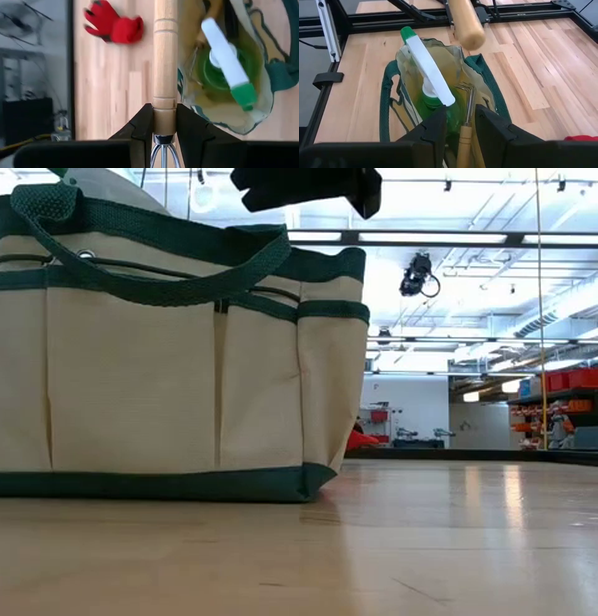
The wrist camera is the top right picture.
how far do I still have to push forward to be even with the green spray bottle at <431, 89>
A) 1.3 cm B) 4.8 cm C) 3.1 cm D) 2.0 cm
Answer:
B) 4.8 cm
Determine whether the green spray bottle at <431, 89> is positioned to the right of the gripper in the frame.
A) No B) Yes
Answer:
A) No
